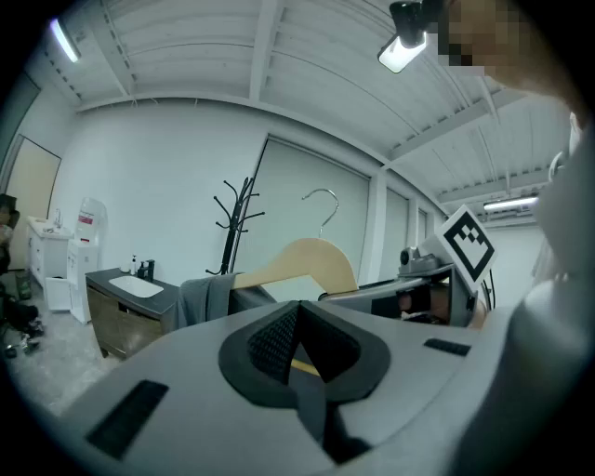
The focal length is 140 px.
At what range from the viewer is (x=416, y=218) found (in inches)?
81.23

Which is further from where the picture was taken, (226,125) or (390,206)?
(390,206)

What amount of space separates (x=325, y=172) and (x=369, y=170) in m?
0.700

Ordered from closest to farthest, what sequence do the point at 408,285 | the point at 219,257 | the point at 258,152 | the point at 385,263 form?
the point at 408,285 → the point at 219,257 → the point at 258,152 → the point at 385,263

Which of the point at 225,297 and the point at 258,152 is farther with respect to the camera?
the point at 258,152

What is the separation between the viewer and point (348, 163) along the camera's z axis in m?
1.748

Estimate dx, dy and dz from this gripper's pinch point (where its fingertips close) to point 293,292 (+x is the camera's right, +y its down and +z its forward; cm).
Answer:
(-6.0, 59.8, 144.9)

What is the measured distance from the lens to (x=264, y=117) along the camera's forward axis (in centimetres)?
132.2

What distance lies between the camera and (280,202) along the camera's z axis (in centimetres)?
150.3

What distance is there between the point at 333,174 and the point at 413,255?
1851mm

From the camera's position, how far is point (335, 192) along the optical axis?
1.736 m

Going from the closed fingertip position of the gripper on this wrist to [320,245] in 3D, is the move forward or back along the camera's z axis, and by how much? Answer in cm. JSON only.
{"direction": "forward", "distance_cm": 4.7}

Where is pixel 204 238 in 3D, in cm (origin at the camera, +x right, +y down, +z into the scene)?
(-81.9, 1.9, 110.8)

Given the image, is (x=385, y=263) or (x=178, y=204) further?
(x=385, y=263)

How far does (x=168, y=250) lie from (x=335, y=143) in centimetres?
216.3

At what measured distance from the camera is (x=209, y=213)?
1130 millimetres

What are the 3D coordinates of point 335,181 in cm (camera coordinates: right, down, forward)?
(49.2, -72.2, 174.9)

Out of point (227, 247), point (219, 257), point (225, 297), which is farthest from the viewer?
point (219, 257)

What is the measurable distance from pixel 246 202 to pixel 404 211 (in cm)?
262.0

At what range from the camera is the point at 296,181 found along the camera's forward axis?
157.5 cm

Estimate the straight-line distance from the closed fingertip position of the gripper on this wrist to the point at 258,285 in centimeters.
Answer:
11.0

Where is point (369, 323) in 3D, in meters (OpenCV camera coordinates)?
(0.042, 0.051, 0.069)

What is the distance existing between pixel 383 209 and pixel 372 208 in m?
0.169

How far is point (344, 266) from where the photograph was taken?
0.472 feet

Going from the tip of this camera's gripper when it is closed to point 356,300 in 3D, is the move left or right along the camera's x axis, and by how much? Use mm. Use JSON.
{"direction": "right", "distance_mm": 45}

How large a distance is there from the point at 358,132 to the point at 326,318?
210.5 cm

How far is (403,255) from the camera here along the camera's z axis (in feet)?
0.496
